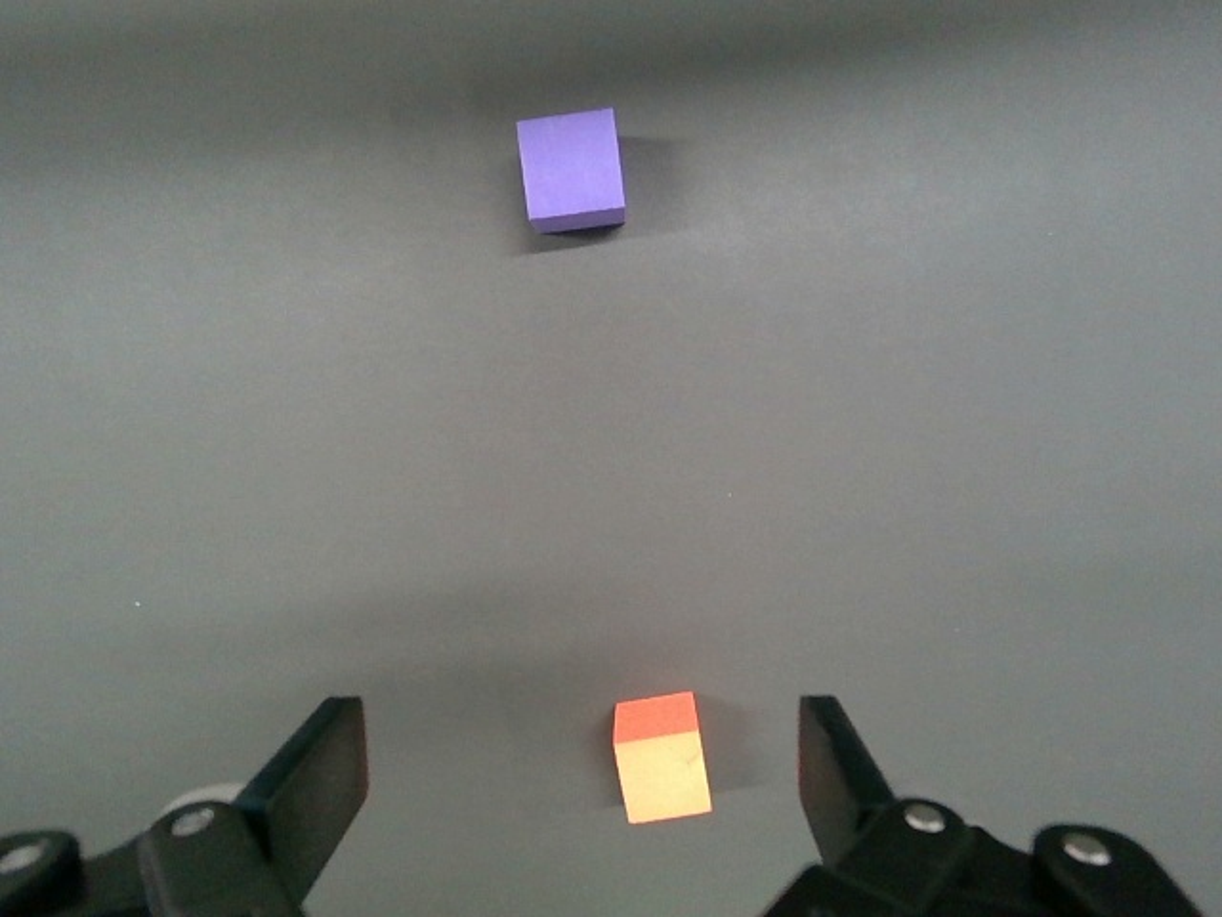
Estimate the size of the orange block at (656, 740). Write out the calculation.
Real size: about 8.5 cm
Opposite edges: (650, 697), (669, 818)
Size in pixels = sqrt((669 - 650)^2 + (818 - 697)^2) = 122 px
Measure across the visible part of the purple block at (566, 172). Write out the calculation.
Real size: about 6.0 cm
Opposite edges: (524, 178), (619, 165)
Size in pixels = sqrt((619 - 524)^2 + (178 - 165)^2) = 96 px
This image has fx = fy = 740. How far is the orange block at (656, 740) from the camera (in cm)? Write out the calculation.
Depth = focal length * real size / size in pixels = 740 * 8.5 / 122 = 51.6 cm
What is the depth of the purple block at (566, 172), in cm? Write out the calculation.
Depth = focal length * real size / size in pixels = 740 * 6.0 / 96 = 46.2 cm
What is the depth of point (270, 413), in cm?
54.7
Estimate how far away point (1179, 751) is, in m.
0.572
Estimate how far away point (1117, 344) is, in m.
0.525
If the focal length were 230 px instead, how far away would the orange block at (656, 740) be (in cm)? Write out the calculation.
Depth = focal length * real size / size in pixels = 230 * 8.5 / 122 = 16.0 cm
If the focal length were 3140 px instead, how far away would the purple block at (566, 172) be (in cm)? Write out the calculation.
Depth = focal length * real size / size in pixels = 3140 * 6.0 / 96 = 196.2 cm
